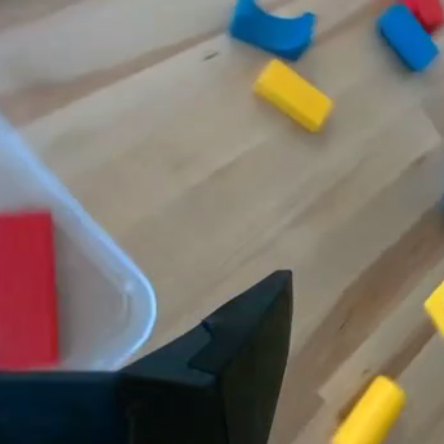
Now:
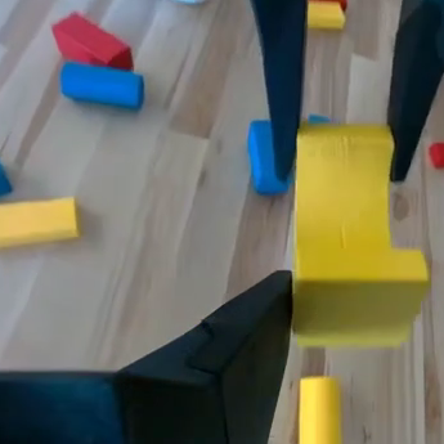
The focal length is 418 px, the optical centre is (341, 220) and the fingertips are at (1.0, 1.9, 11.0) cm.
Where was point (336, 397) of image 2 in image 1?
[393, 411]
